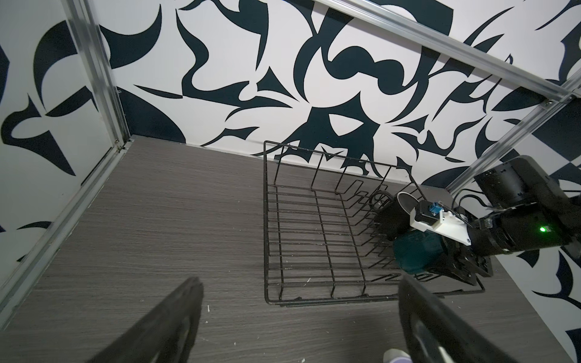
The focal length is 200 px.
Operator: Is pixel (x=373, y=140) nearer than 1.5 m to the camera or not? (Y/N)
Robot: Y
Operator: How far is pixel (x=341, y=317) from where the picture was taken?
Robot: 0.399 m
